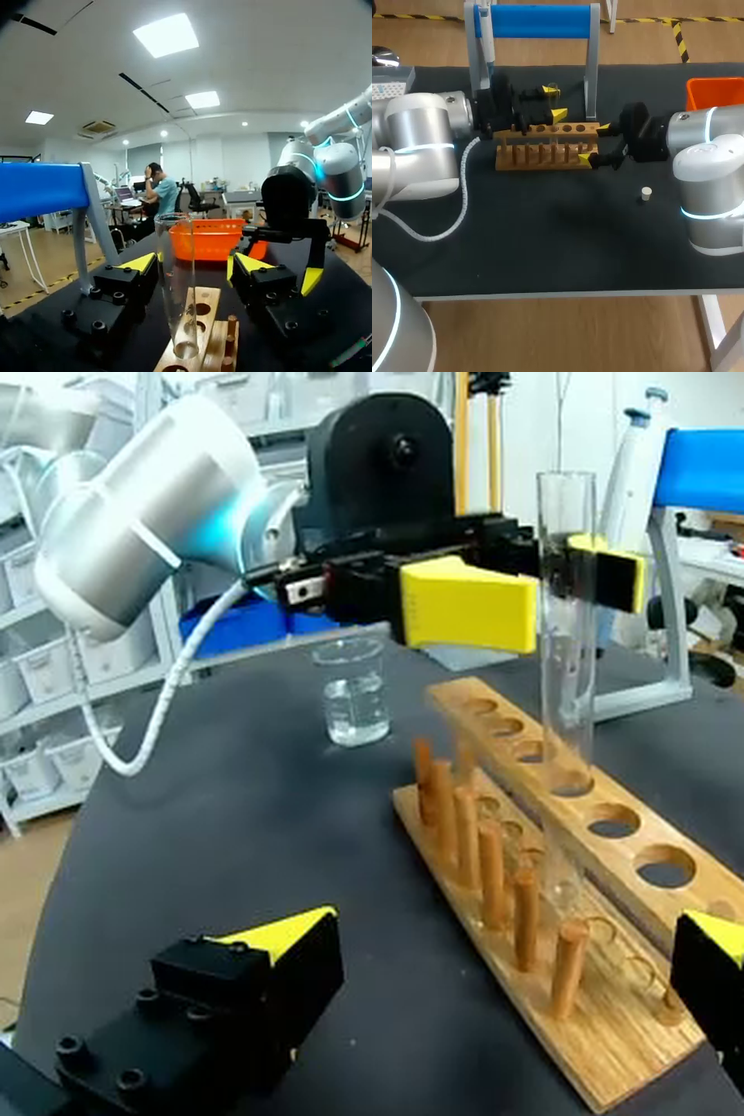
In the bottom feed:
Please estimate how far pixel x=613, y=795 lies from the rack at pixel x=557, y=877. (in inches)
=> 2.2
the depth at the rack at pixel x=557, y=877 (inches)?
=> 8.0
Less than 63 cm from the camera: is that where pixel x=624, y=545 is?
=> Yes.
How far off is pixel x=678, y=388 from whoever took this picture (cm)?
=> 195.8
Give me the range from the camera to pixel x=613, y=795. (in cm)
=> 16.9
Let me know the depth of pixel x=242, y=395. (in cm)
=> 134.4
